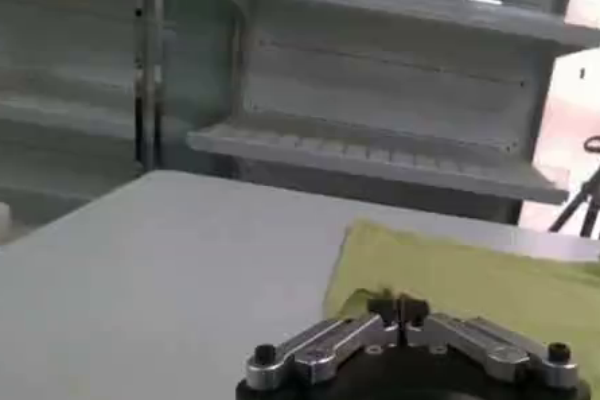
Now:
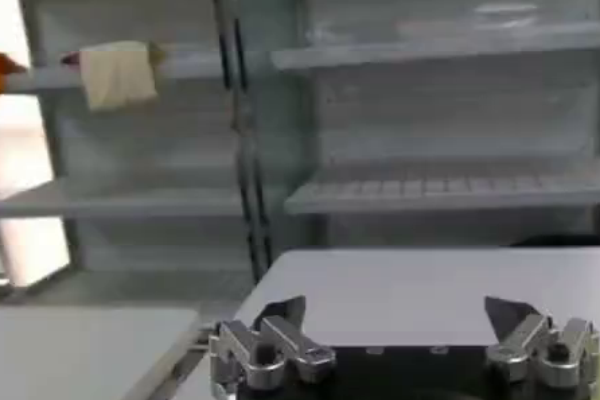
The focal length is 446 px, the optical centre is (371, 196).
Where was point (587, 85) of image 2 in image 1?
[525, 85]
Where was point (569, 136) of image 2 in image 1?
[499, 132]
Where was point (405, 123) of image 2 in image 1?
[339, 84]
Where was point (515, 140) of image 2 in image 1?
[447, 126]
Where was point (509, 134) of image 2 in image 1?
[442, 117]
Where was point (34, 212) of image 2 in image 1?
out of view
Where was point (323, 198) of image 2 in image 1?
[232, 140]
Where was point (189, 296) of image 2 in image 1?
hidden
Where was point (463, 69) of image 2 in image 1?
[409, 40]
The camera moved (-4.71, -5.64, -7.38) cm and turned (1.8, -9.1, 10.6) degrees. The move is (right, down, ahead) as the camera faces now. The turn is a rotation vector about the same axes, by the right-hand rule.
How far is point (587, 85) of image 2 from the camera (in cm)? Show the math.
Match in image 1: (525, 85)
Lens distortion: small
With the camera's turn undone = (525, 85) rotated by (-1.8, 9.1, -10.6) degrees = (583, 58)
Disparity in y = 58 - 85 = -27 px
Pixels from centre = 58 - 196 = -138 px
Depth = (focal length · move down - pixels from centre · move ahead) / disparity = (446 · (-5.64) - (-138) · (-7.38)) / (-27) = (-2515.44 - 1018.44) / (-27) = -3533.88 / (-27) = 130.9 cm
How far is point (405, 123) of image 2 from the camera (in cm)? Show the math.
Match in image 1: (339, 84)
Lens distortion: small
With the camera's turn undone = (339, 84) rotated by (-1.8, 9.1, -10.6) degrees = (391, 100)
Disparity in y = 100 - 123 = -23 px
Pixels from centre = 100 - 196 = -96 px
Depth = (focal length · move down - pixels from centre · move ahead) / disparity = (446 · (-5.64) - (-96) · (-7.38)) / (-23) = (-2515.44 - 708.48) / (-23) = -3223.92 / (-23) = 140.2 cm
